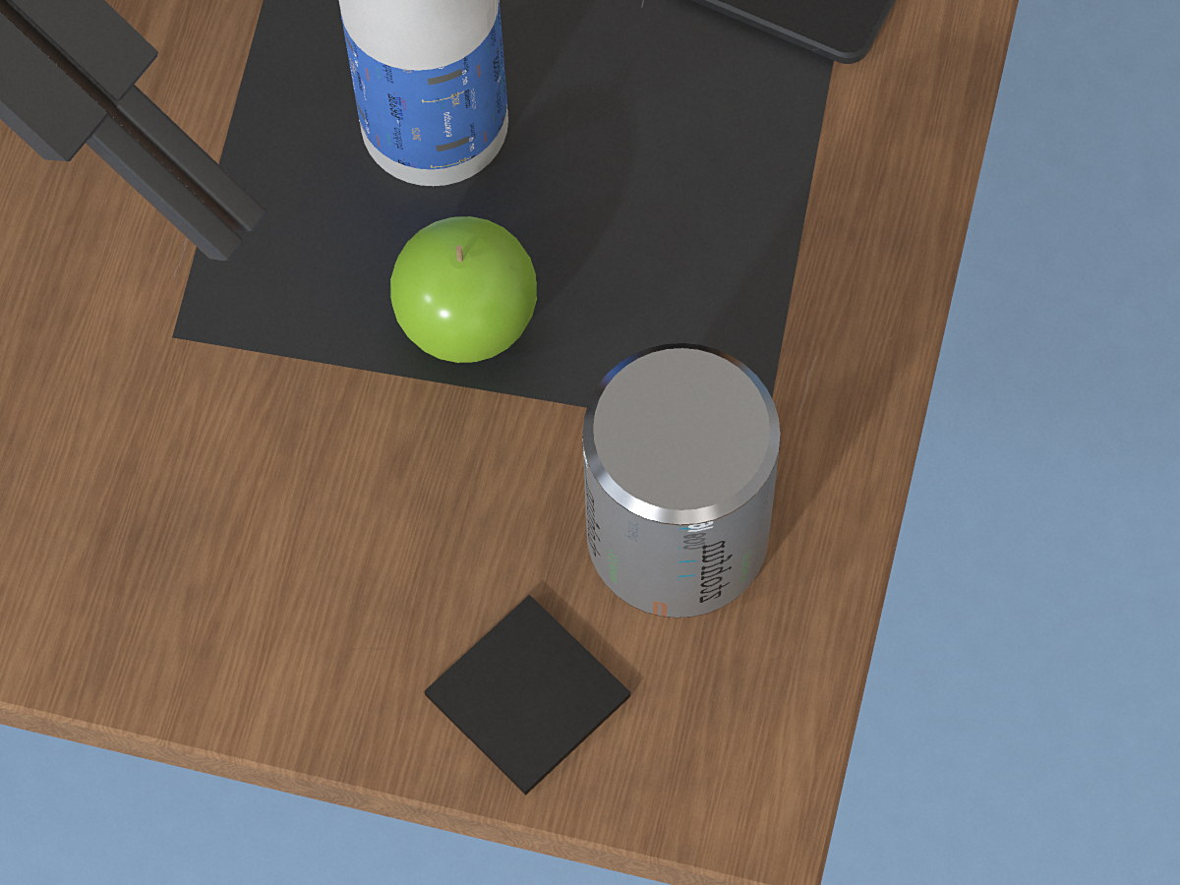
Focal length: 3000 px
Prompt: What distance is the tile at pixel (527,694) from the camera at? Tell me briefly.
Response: It's 1191 mm away.

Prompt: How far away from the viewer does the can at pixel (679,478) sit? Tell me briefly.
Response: Looks like 1113 mm.

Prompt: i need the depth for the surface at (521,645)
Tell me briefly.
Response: I'd say 1199 mm.

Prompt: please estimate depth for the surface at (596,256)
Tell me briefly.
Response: Maybe 1272 mm.

